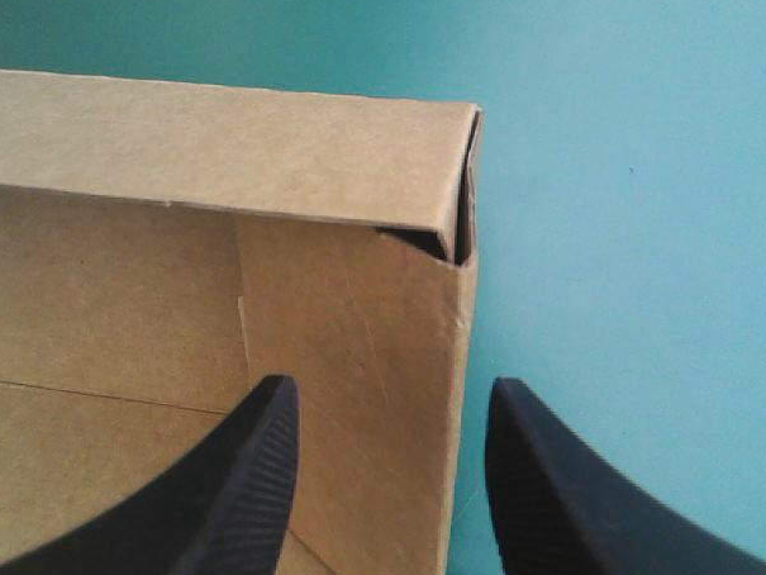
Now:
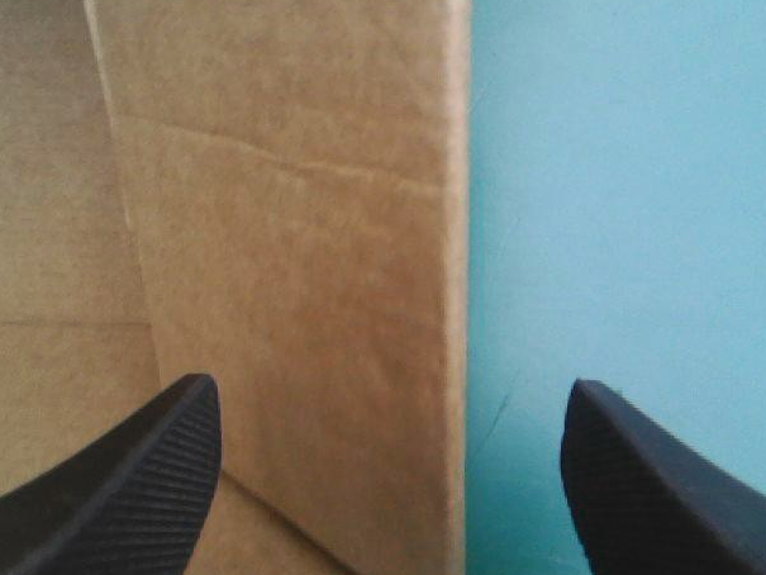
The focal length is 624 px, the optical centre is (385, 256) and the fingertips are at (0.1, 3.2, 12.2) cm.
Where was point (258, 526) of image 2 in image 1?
out of view
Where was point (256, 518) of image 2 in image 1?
[318, 574]
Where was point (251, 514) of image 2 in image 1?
[315, 571]
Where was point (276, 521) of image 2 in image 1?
out of view
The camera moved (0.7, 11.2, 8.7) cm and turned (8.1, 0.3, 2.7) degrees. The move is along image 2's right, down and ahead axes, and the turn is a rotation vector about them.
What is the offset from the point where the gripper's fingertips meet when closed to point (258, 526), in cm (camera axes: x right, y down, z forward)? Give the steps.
In image 1: out of view, so can't triangulate
Depth by eye ≈ 19.2 cm
Right of the camera ≈ -3.8 cm
Down from the camera ≈ 8.2 cm
Offset = (right, down, depth) − fingertips = (-3.8, 8.2, 19.2) − (0.1, 3.2, 12.2) = (-3.9, 5.0, 7.0) cm
Between the fingers? no
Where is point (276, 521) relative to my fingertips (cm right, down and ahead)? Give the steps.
In image 1: out of view, so can't triangulate
Depth by eye ≈ 19.1 cm
Right of the camera = (x − centre x) × depth / focal length = (276 − 385) × 19.1 / 624 = -3.3 cm
Down from the camera = (y − centre y) × depth / focal length = (521 − 256) × 19.1 / 624 = 8.1 cm
Offset = (right, down, depth) − fingertips = (-3.3, 8.1, 19.1) − (0.1, 3.2, 12.2) = (-3.4, 4.9, 6.9) cm
Between the fingers? no
